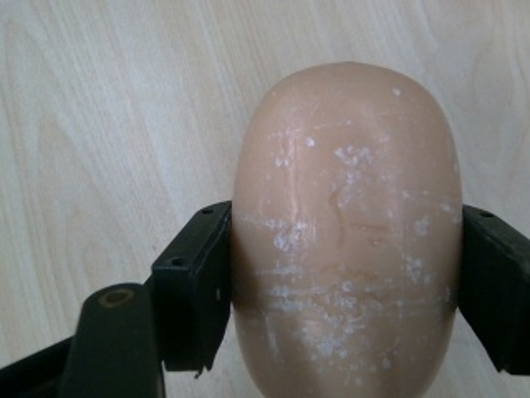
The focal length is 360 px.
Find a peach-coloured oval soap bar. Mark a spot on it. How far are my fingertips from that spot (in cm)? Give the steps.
Where the fingertips would meet: pixel (334, 226), depth: about 11.2 cm
Peach-coloured oval soap bar: pixel (346, 229), depth: about 7.1 cm
Forward = object depth - fingertip depth = 7.1 - 11.2 = -4.1 cm
Right of the fingertips: about -0.1 cm
Down from the fingertips: about -0.2 cm
Straight-line distance = sqrt(forward^2 + right^2 + down^2) = sqrt((-4.1)^2 + (-0.1)^2 + (-0.2)^2) = 4.1 cm
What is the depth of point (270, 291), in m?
0.075
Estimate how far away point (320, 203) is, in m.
0.071
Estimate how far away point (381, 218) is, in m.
0.071
